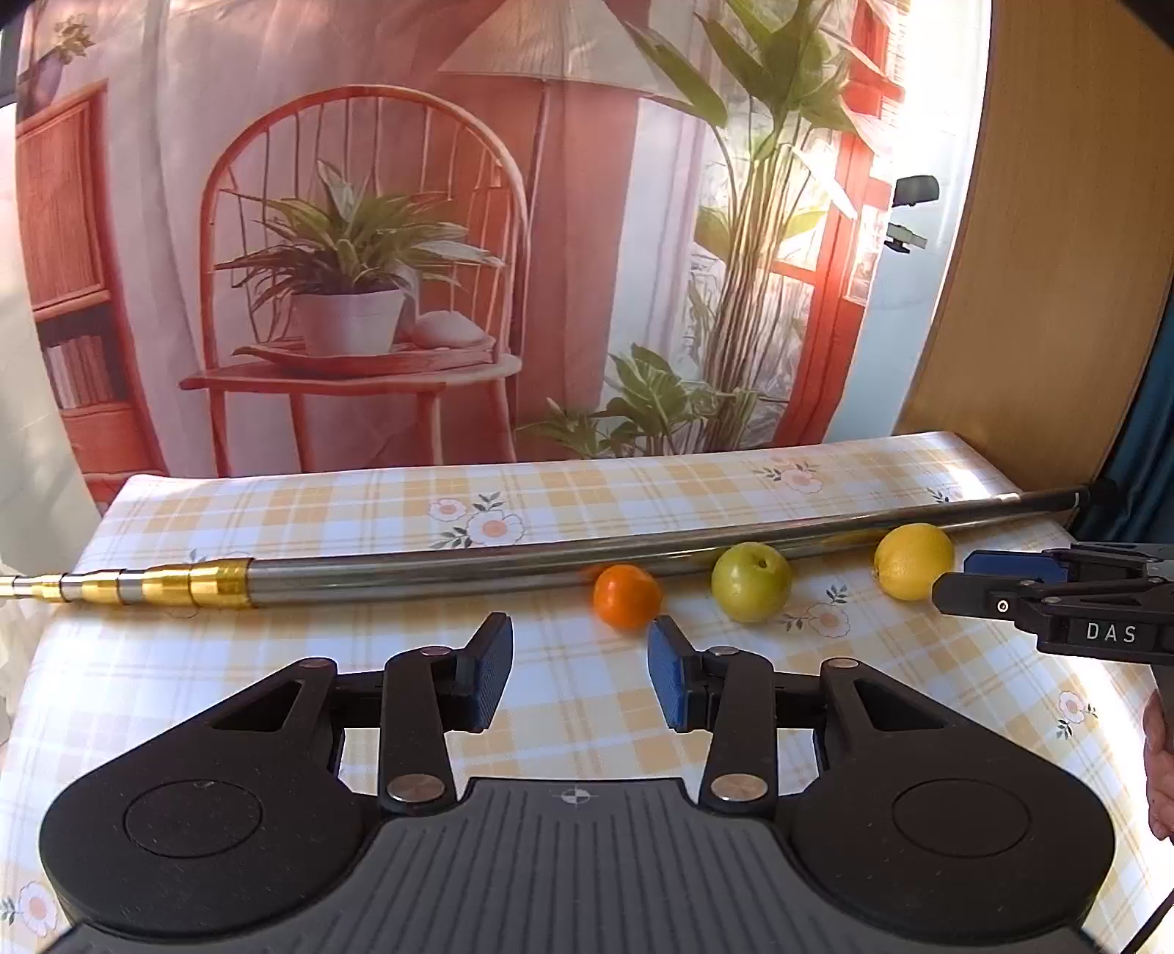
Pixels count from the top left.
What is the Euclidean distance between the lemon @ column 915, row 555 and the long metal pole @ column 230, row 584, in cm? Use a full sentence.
The lemon @ column 915, row 555 and the long metal pole @ column 230, row 584 are 42.5 cm apart.
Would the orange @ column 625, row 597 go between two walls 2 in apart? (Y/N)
Y
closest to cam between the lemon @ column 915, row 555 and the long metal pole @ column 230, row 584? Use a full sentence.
The lemon @ column 915, row 555 and the long metal pole @ column 230, row 584 differ in depth, and the closer of them is the long metal pole.
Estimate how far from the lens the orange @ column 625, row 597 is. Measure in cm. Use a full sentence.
The distance between the lens and the orange @ column 625, row 597 is 29.1 cm.
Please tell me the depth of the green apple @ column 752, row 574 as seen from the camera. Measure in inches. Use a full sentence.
Relative to the camera, the green apple @ column 752, row 574 sits at a depth of 11.7 in.
